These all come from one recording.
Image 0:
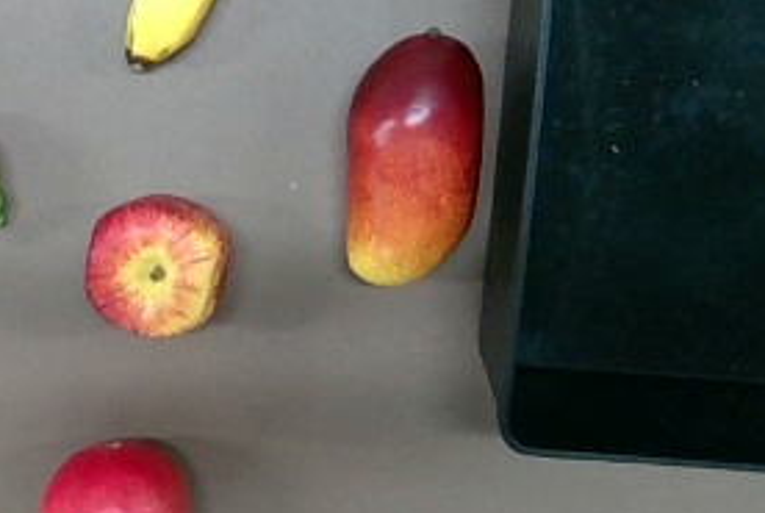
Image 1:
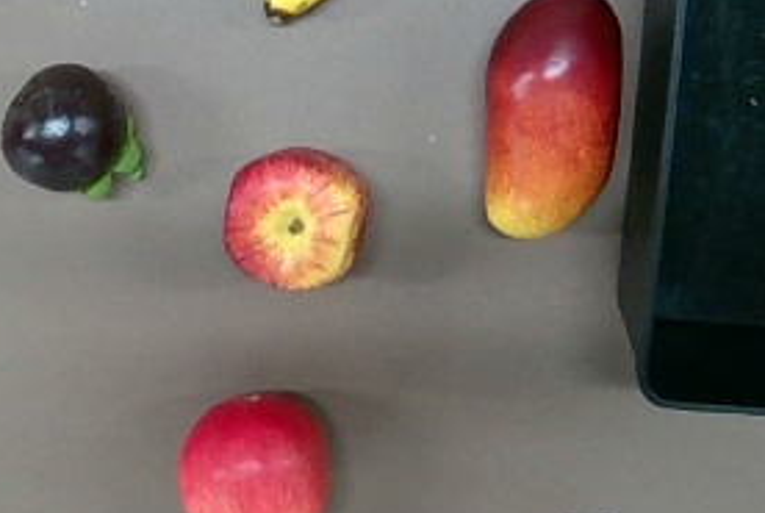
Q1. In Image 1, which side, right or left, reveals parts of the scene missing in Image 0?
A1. left

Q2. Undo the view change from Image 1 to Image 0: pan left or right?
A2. left

